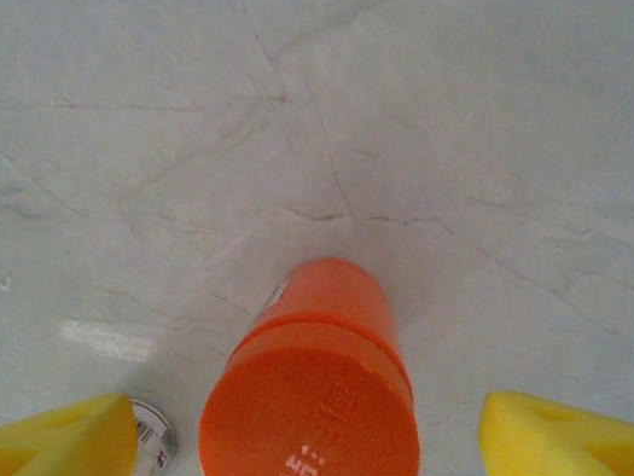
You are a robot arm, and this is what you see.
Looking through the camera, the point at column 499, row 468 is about 87mm away.
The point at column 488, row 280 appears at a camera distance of 205mm.
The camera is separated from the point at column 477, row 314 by 207mm.
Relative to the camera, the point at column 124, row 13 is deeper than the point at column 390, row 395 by 100mm.
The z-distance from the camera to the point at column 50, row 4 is 204mm.
